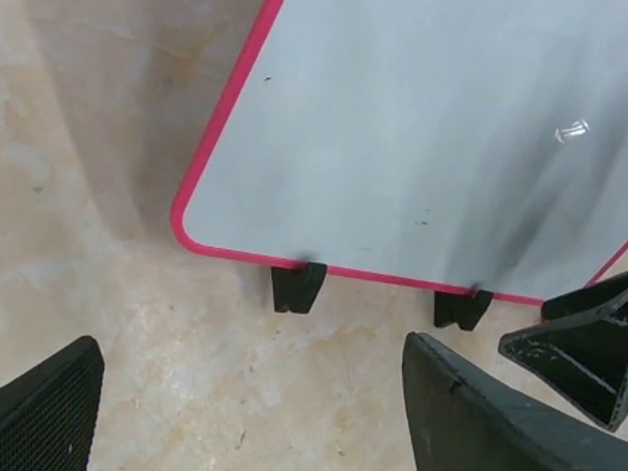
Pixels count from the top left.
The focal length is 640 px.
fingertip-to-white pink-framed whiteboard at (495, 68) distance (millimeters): 237
